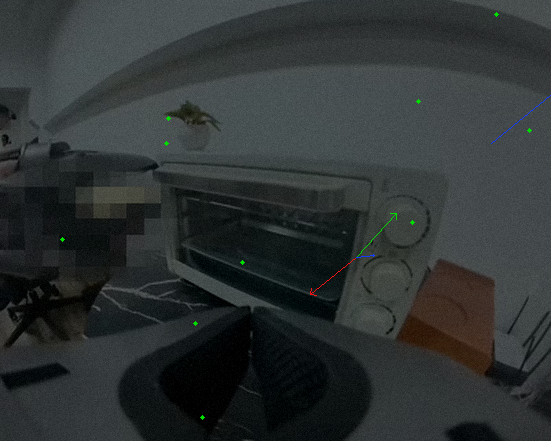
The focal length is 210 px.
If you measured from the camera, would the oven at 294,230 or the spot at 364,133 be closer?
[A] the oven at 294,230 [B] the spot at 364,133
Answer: [A]
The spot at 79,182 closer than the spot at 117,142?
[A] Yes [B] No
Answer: [A]
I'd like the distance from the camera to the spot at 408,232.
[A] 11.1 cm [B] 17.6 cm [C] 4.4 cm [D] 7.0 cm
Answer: [B]
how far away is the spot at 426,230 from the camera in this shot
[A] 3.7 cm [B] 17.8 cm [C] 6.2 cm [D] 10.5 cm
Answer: [B]
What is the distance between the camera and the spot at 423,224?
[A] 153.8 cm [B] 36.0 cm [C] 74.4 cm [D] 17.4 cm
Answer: [D]
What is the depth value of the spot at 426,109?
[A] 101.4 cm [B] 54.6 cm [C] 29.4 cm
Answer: [B]
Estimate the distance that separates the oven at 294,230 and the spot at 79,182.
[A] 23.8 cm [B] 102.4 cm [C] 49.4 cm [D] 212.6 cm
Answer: [A]
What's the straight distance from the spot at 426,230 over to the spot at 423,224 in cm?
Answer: 0.9 cm
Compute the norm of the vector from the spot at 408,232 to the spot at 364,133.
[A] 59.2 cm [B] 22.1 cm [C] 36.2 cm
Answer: [A]
